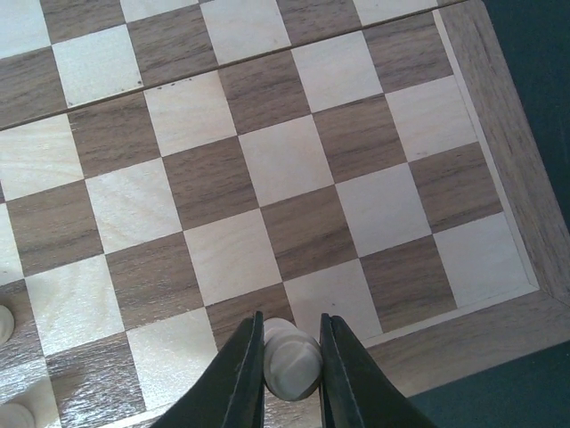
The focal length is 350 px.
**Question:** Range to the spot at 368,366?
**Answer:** 6.4 centimeters

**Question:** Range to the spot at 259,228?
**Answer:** 13.3 centimeters

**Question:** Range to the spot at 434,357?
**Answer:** 13.1 centimeters

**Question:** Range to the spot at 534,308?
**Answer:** 13.4 centimeters

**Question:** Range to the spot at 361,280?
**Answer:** 13.3 centimeters

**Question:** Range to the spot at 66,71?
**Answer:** 13.7 centimeters

